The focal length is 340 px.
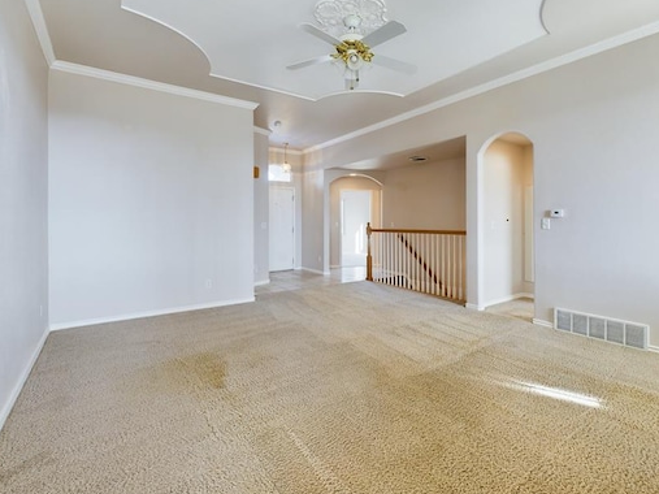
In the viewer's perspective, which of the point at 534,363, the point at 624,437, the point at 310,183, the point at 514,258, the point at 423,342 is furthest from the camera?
the point at 310,183

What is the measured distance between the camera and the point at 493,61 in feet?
11.0

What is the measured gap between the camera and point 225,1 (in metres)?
2.54

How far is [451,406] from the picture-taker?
2.21m

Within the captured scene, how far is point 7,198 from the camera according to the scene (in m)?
2.28

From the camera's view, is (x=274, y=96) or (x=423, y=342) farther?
(x=274, y=96)

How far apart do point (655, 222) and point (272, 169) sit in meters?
6.55

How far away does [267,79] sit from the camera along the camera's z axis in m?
4.02

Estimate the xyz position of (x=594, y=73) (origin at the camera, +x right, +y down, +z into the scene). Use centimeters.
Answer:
(264, -172, 302)

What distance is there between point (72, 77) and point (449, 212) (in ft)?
19.9

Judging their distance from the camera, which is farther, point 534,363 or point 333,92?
point 333,92

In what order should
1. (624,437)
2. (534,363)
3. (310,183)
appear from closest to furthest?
1. (624,437)
2. (534,363)
3. (310,183)

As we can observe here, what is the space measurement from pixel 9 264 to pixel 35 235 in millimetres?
1035

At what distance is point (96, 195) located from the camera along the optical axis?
406 cm

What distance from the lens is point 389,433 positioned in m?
1.96

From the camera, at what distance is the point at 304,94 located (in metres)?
4.49

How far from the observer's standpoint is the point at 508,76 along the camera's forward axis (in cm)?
367

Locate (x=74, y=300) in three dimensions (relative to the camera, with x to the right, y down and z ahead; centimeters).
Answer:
(-284, 58, 406)

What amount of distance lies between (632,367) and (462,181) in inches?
167

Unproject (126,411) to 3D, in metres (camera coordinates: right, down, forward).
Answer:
(-1.27, 1.03, 2.33)

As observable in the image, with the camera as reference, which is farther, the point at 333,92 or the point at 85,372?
the point at 333,92

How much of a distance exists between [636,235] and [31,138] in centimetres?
544

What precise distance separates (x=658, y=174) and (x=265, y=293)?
17.1 ft
